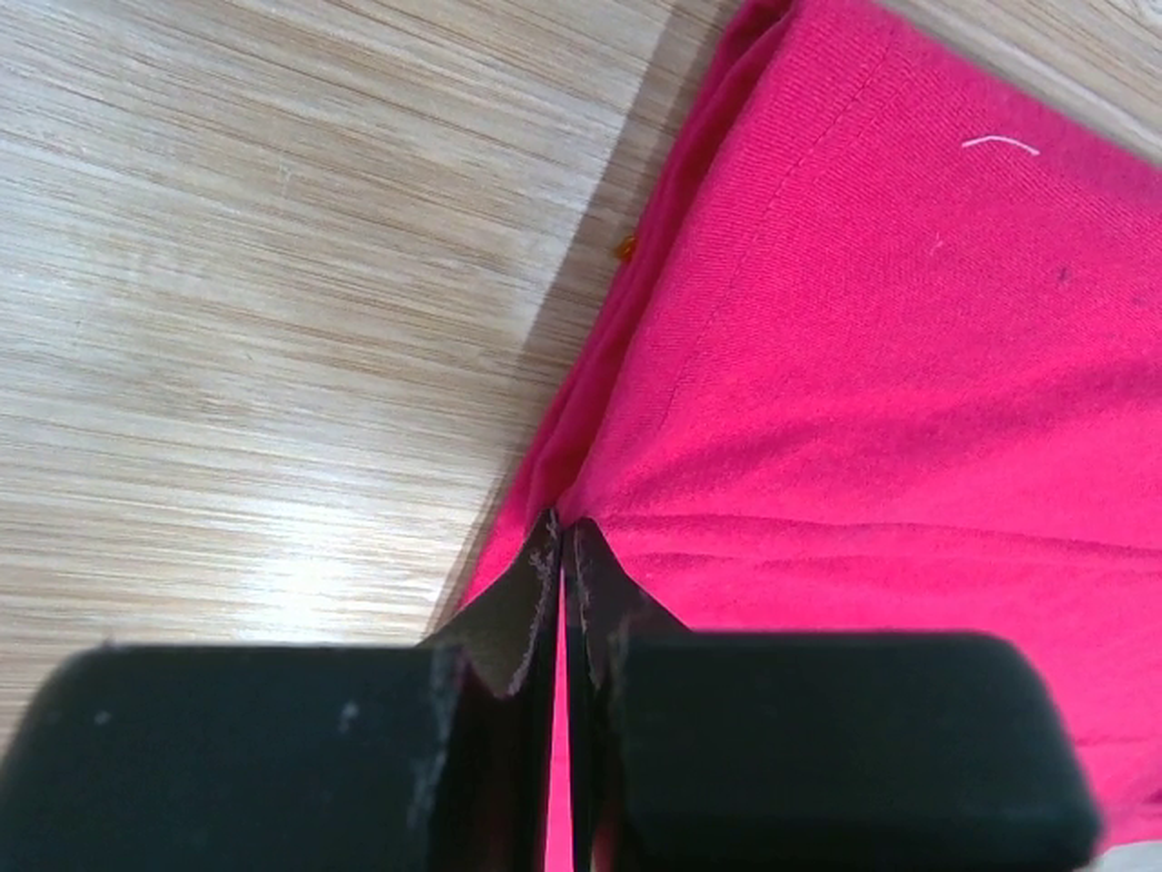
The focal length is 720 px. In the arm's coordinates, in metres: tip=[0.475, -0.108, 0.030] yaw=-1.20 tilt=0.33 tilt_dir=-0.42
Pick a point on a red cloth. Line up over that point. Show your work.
Red cloth: at (861, 398)
Going straight down, the gripper lands at: (560, 508)
Gap right in the image ≈ 0.070 m
Gap up in the image ≈ 0.017 m
Image right, in the arm's axes = (cos(yaw), sin(yaw)) = (cos(-1.20), sin(-1.20)) = (0.362, -0.932)
Image up, in the arm's axes = (-sin(yaw), cos(yaw)) = (0.932, 0.362)
Move = gap right * image right + gap up * image up = 0.070 * (0.362, -0.932) + 0.017 * (0.932, 0.362) = (0.041, -0.059) m
Goal = tip + move = (0.475, -0.108) + (0.041, -0.059) = (0.516, -0.167) m
Length of the move = sqrt(0.041^2 + (-0.059)^2) = 0.072 m
Lined up before moving (within 0.02 m)? 0.072 >= 0.02, so no
